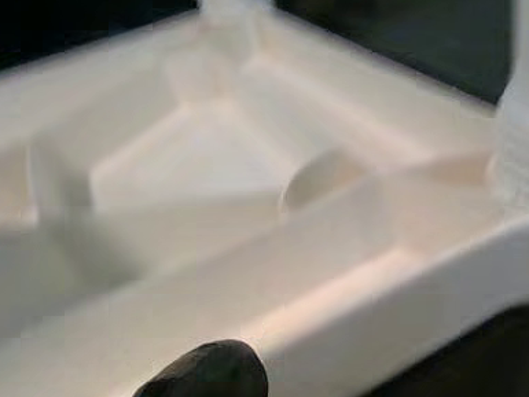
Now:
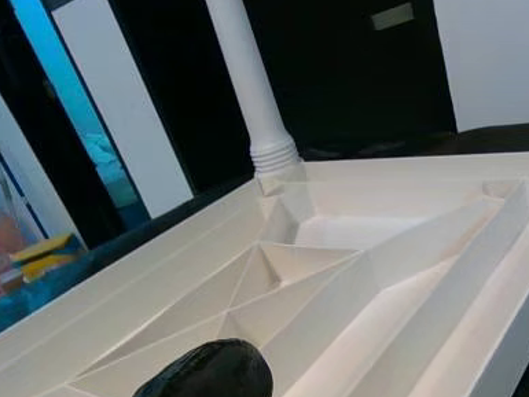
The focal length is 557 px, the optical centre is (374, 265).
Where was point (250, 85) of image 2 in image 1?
out of view
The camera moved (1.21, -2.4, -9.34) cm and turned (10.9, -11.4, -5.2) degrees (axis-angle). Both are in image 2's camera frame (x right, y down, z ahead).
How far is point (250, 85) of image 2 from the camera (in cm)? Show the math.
In image 1: out of view, so can't triangulate
Estimated depth ~ 54.0 cm
